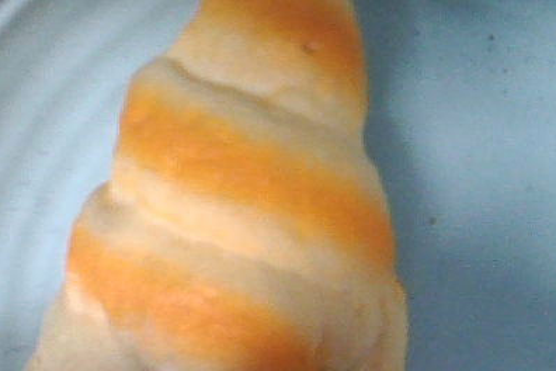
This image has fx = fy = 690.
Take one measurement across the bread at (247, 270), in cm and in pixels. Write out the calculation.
True span ≈ 6.2 cm
Opposite edges: (78, 215), (406, 323)
Span in the image = √((406 − 78)² + (323 − 215)²) = 345 px
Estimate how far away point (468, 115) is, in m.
0.152
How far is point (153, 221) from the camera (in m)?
0.110
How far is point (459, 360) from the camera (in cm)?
15.7
